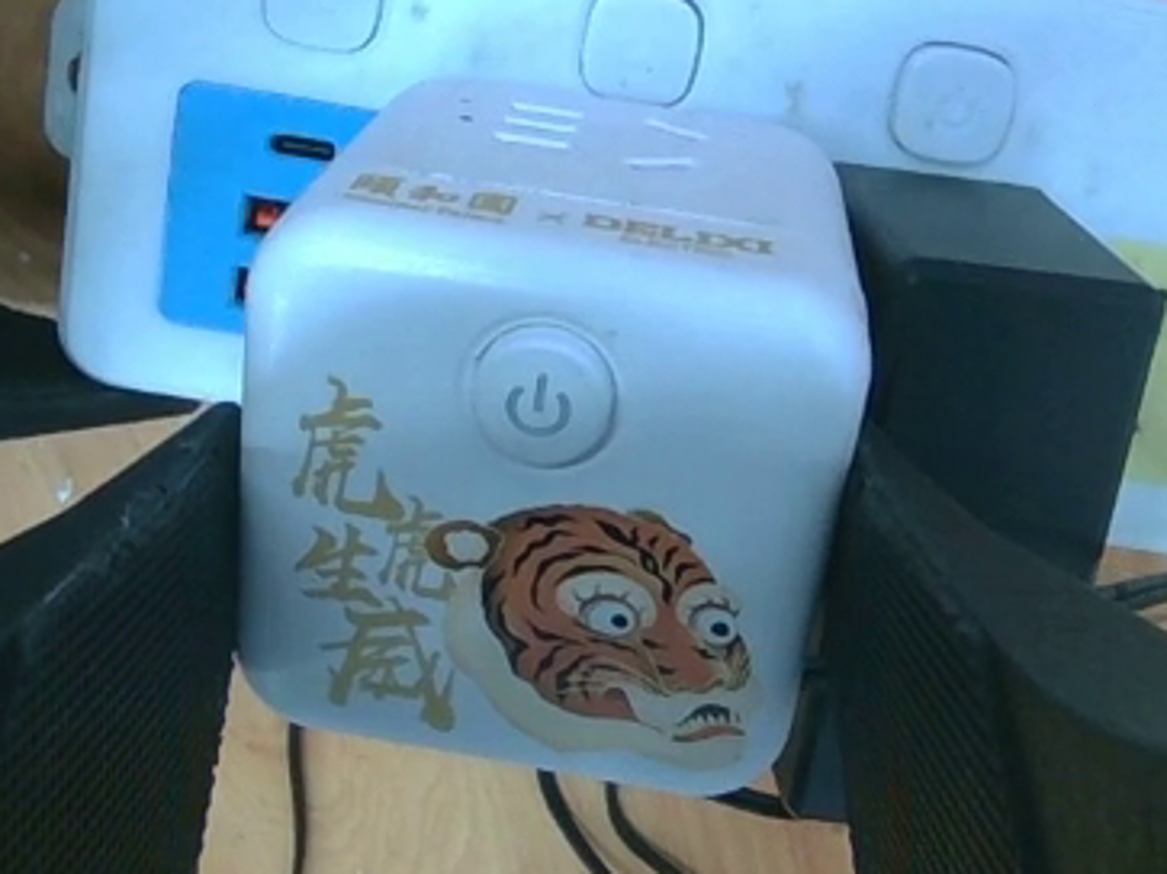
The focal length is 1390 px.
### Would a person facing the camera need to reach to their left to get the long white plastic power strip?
yes

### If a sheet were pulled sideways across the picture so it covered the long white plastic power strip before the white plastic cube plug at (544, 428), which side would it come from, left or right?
right

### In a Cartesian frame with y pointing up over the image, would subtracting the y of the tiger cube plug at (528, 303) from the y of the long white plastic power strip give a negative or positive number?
positive

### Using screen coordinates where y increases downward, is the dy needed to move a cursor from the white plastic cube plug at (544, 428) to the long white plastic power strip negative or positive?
negative

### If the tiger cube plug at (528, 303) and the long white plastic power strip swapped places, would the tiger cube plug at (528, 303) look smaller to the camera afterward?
yes

